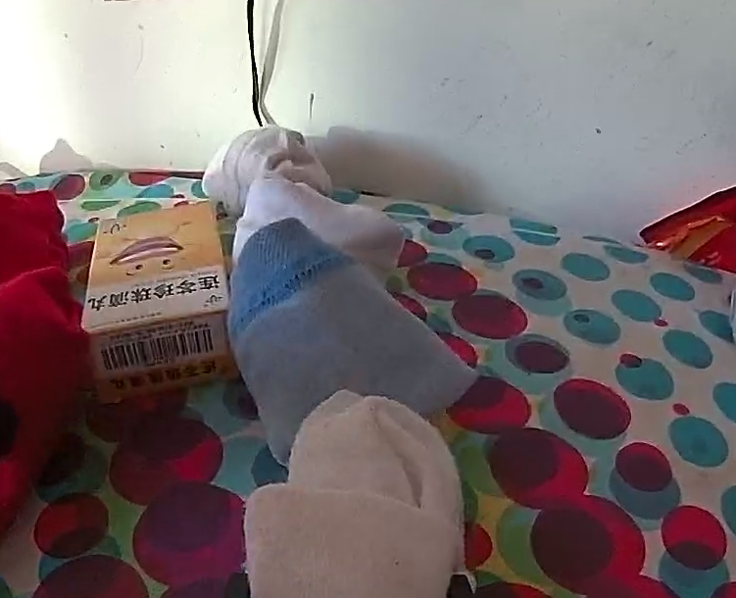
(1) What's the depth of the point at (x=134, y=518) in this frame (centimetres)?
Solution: Roughly 15.4cm.
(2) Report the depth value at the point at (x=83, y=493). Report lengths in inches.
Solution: I'd estimate 6.3in.
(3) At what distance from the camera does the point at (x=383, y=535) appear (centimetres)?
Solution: It's roughly 10.3cm from the lens.
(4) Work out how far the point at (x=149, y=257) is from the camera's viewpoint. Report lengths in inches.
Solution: 8.5in.
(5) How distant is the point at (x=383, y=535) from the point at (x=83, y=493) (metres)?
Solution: 0.106m or so.
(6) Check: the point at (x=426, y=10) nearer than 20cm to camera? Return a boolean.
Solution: False
